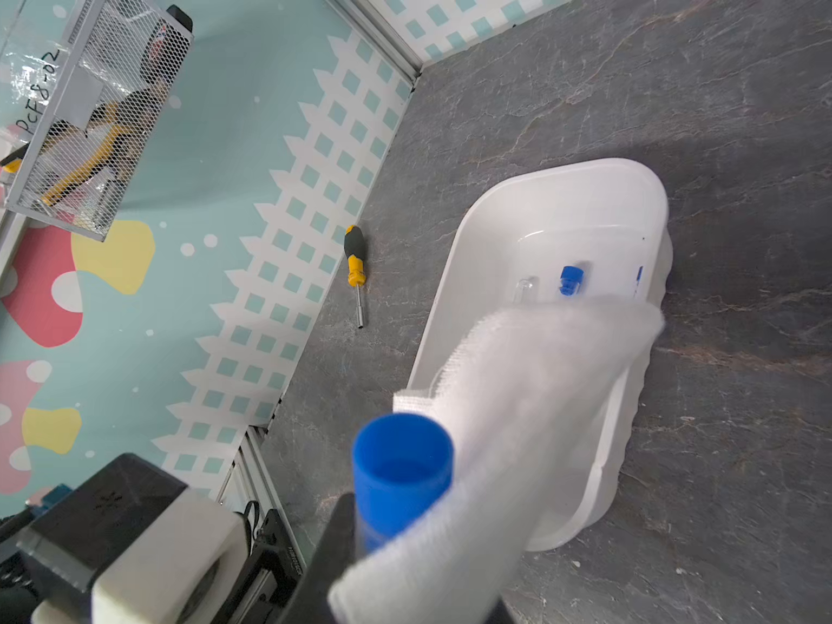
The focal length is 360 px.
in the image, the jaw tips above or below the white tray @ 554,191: below
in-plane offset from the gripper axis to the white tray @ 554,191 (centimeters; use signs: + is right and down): 13, -4
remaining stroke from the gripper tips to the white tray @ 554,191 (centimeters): 24
